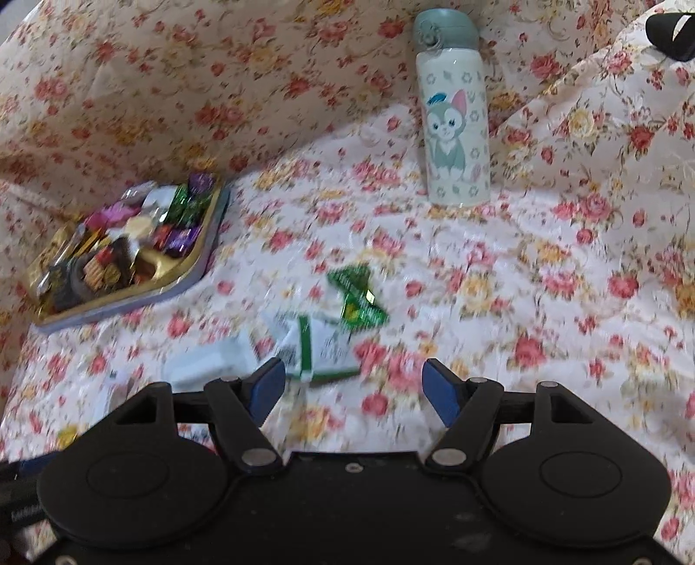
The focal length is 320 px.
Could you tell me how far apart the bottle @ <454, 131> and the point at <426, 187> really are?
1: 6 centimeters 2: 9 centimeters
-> 2
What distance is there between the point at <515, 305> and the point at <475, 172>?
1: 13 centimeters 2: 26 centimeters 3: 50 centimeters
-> 1
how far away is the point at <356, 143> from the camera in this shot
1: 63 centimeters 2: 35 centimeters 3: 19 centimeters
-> 2
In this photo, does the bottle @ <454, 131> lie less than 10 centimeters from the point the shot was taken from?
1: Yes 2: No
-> 2
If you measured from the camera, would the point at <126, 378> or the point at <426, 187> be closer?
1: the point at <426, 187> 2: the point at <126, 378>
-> 2
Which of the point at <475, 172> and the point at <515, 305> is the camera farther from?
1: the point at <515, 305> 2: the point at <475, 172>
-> 2
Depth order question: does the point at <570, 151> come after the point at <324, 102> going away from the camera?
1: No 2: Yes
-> 1
